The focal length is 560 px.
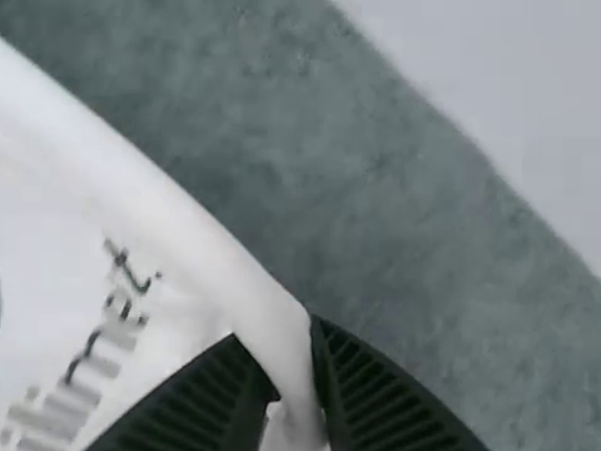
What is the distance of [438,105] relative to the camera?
29.3 centimetres

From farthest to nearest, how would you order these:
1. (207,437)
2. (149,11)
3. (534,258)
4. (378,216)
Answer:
(534,258)
(378,216)
(149,11)
(207,437)

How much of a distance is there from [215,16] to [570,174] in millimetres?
193

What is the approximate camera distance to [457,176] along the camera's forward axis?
0.29m

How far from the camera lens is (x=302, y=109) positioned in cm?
25.0

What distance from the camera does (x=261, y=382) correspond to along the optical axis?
0.370 ft

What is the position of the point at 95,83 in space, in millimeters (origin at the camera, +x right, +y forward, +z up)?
(-74, 210, 52)

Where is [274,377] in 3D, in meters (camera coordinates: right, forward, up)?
(-0.005, 0.119, -0.032)

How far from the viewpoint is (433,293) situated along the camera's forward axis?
0.874 feet

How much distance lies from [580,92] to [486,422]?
16.1 centimetres

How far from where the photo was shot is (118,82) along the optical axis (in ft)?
0.70

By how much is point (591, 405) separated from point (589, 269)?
7.7cm

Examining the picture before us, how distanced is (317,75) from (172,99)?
0.07 meters

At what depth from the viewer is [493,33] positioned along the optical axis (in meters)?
0.25

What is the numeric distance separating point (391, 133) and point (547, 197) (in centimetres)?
10.2

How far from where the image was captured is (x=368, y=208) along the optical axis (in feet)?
0.84

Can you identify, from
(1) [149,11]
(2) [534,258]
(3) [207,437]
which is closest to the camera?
(3) [207,437]

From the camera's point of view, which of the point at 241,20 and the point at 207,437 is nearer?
the point at 207,437

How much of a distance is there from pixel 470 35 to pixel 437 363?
0.503ft

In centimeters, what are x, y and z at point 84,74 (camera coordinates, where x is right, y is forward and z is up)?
(-7.8, 20.9, 5.5)

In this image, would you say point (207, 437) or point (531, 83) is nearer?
point (207, 437)

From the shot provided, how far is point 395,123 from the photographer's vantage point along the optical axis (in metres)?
0.28
